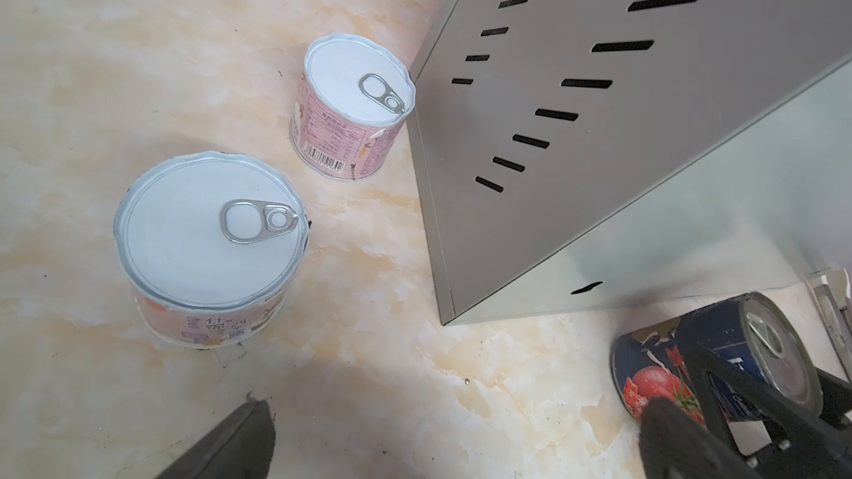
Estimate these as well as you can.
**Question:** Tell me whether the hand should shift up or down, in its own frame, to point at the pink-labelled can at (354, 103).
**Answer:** Up.

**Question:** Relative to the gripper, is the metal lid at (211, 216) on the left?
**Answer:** Yes.

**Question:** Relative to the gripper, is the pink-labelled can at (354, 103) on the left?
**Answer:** Yes.

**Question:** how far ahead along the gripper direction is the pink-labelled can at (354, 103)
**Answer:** 18.7 centimeters.

